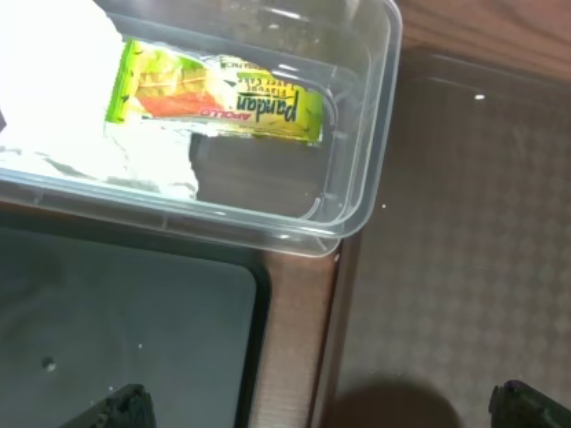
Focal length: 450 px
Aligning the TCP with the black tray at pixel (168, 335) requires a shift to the left.
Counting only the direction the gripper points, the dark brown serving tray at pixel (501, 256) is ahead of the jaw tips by 0.227 m.
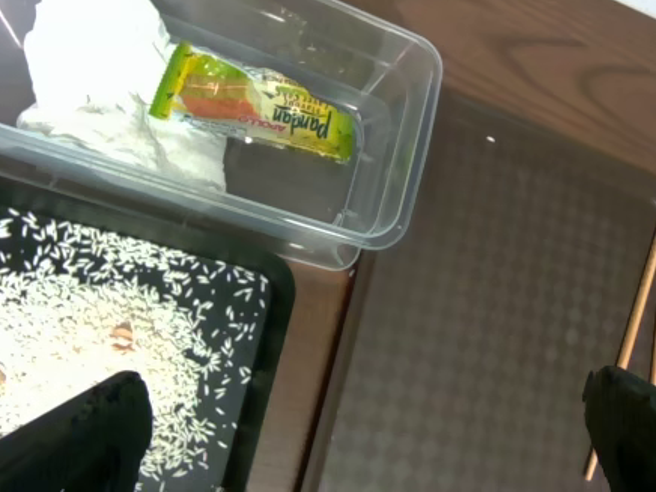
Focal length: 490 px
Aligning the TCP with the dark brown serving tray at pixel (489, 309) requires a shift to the right.
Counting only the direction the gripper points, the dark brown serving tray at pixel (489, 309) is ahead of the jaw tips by 0.246 m.
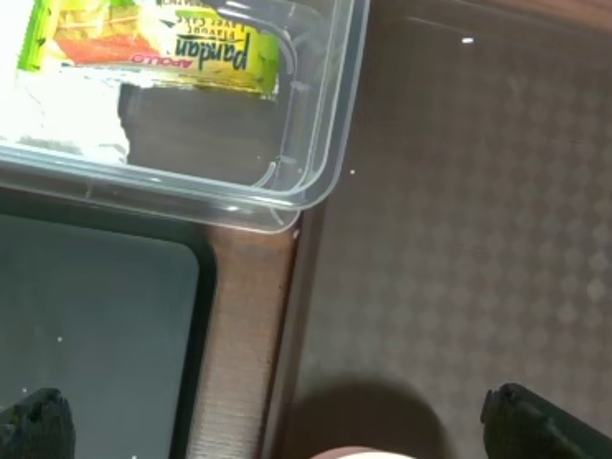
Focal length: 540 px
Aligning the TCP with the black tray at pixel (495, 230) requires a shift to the right.
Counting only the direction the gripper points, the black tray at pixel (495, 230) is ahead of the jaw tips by 0.228 m.
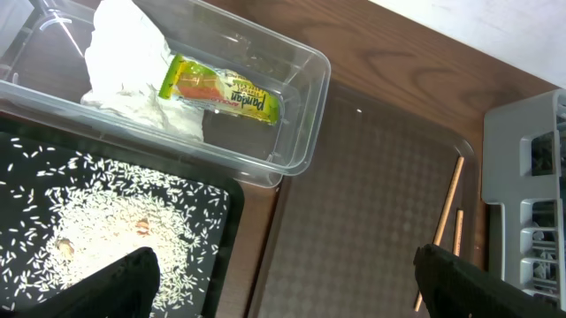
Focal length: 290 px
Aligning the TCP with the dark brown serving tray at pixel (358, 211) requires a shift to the right.
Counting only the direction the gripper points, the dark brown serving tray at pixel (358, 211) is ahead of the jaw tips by 0.245 m.
